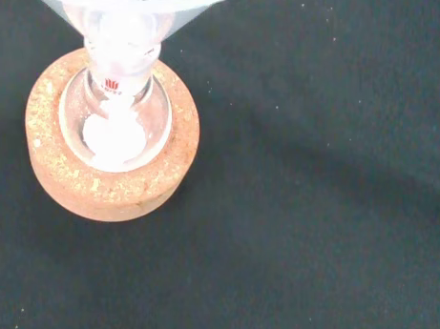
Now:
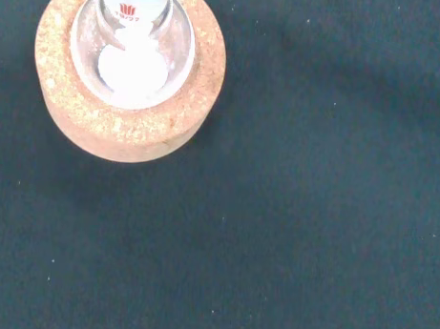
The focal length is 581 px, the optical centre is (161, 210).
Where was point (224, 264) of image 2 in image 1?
[187, 324]
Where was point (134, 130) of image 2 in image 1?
[110, 190]
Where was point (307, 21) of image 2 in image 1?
[276, 107]
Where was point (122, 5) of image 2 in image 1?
[107, 80]
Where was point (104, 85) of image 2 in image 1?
[86, 148]
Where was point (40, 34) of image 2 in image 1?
[32, 99]
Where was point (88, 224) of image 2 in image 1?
[60, 277]
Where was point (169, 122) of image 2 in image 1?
[143, 186]
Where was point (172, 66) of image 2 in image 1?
[150, 136]
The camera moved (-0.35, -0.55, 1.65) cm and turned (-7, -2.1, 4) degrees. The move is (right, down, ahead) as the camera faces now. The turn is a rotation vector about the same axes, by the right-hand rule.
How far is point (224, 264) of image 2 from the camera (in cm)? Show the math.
In image 1: (187, 324)
Lens distortion: small
With the camera's turn undone = (187, 324) rotated by (7, 2.1, -4) degrees = (213, 249)
Shift in y = 249 − 264 = -15 px
Pixels from centre = 249 − 210 = 39 px
Depth = (focal length × move down − pixels from centre × move ahead) ÷ shift = (581 × (-0.55) − 39 × 1.65) ÷ (-15) = (-319.55 − 64.35) ÷ (-15) = -383.9 ÷ (-15) = 25.6 cm
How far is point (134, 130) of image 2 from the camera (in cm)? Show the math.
In image 1: (110, 190)
Lens distortion: small
With the camera's turn undone = (110, 190) rotated by (7, 2.1, -4) degrees = (127, 121)
Shift in y = 121 − 130 = -9 px, too small to triangulate
Depth by eye ≈ 23.6 cm
